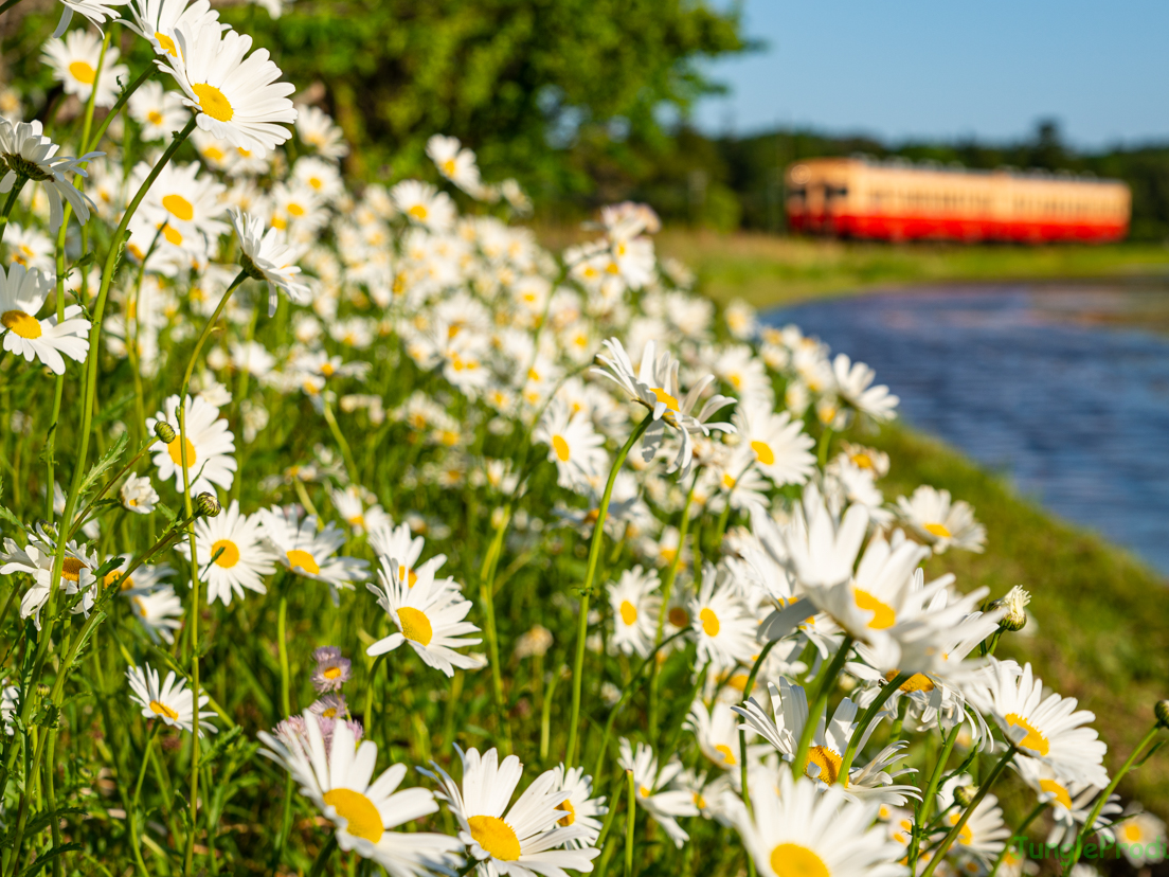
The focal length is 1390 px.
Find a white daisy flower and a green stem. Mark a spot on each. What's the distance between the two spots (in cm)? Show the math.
White daisy flower: at (424, 608), depth ≈ 49.8 cm
Green stem: at (589, 588), depth ≈ 50.2 cm
Offset across the image ≈ 6.0 cm
Depth offset = 50.2 - 49.8 = 0.4 cm
Distance = √(offset across the image² + depth offset²) = √(6.0² + 0.4²) = 6.0 cm
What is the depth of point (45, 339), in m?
0.487
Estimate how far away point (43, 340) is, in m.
0.486
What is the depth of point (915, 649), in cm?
33.7
